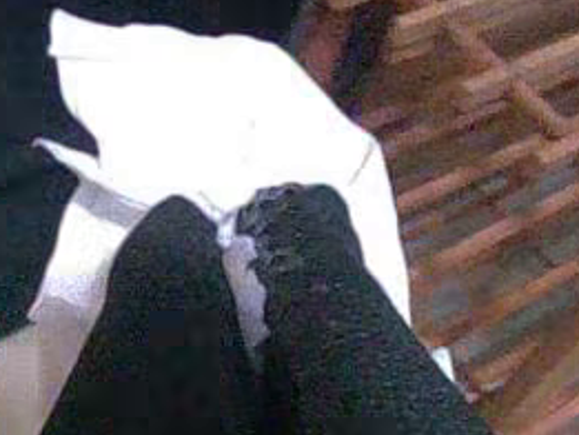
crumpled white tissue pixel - 202,136
